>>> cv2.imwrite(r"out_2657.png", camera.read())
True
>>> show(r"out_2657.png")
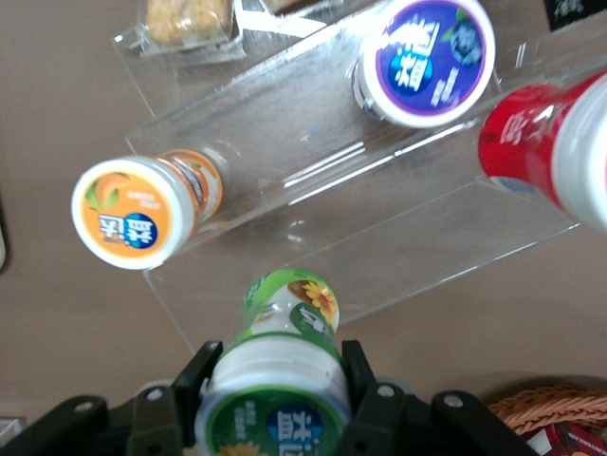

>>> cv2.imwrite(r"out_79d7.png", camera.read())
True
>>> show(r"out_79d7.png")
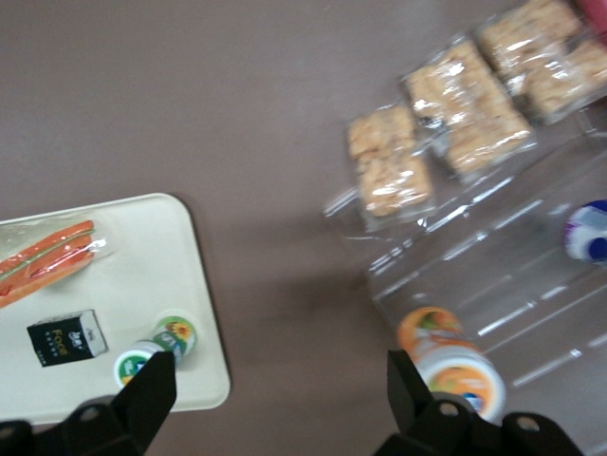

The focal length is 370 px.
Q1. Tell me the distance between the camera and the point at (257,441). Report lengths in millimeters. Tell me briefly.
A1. Estimated at 457 mm.

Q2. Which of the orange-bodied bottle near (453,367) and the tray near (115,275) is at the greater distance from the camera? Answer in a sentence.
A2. The farther one is the tray.

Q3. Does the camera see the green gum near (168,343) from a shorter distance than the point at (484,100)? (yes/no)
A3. No

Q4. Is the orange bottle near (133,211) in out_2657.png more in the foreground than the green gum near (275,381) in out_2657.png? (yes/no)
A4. No

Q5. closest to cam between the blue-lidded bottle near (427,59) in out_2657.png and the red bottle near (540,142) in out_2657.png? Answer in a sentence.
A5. The red bottle is closer.

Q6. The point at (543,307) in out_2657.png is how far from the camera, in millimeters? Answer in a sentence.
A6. Its depth is about 355 mm.

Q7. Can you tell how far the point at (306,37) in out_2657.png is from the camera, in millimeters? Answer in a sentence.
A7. It's 300 mm away.

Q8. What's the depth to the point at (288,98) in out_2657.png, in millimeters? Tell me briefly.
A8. About 316 mm from the camera.

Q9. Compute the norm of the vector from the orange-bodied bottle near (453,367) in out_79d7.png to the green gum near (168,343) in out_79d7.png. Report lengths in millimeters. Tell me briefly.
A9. Straight line: 294 mm.

